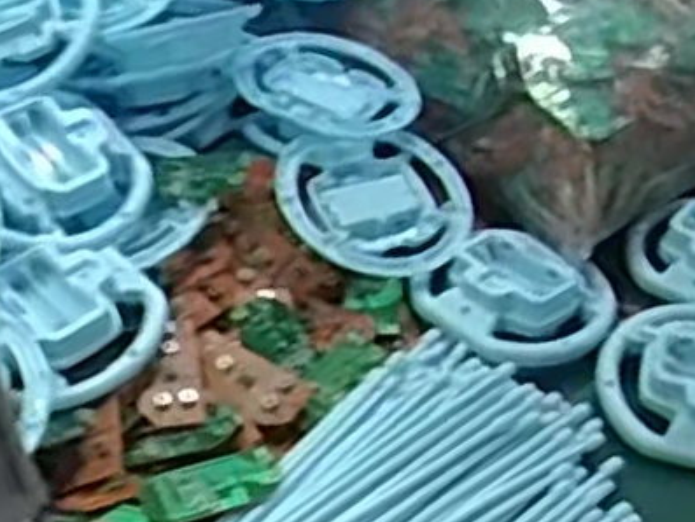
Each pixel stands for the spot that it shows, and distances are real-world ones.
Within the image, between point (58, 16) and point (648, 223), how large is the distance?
0.324 meters

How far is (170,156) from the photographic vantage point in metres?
0.640

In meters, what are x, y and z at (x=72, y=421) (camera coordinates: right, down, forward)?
(-0.120, 0.070, 0.521)

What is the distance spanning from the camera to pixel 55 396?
20.24 inches

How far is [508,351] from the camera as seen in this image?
591 millimetres

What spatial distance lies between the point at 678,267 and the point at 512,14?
0.163m

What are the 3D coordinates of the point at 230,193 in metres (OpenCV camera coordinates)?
(-0.061, -0.035, 0.628)

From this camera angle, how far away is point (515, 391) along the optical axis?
0.558 meters

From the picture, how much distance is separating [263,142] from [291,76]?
4.1cm

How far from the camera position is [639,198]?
0.632 metres

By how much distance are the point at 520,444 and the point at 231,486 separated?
134mm

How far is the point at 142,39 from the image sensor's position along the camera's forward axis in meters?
0.632

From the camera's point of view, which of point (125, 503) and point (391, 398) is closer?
point (125, 503)

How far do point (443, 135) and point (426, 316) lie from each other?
0.395 ft

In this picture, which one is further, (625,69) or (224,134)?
(224,134)

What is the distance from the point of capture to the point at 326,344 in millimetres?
594

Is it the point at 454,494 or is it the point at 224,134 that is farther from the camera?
the point at 224,134

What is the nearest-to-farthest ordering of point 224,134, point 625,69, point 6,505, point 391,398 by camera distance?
point 6,505, point 391,398, point 625,69, point 224,134

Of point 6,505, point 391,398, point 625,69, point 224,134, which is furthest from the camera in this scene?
point 224,134

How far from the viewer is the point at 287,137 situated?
2.179 ft

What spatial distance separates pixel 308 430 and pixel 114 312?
10.4cm

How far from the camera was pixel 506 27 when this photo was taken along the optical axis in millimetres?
661

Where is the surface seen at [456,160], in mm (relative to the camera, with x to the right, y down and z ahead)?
(59, -55, 665)
